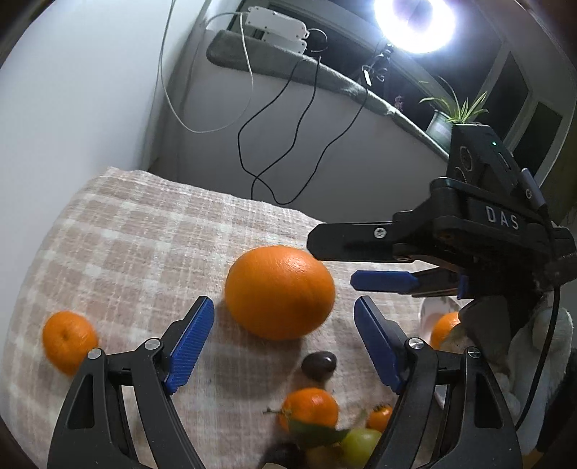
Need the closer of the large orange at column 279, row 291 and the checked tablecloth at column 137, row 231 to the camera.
the large orange
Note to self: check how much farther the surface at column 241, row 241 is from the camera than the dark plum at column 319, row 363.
roughly 0.071 meters
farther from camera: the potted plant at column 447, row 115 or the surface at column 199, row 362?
the potted plant at column 447, row 115
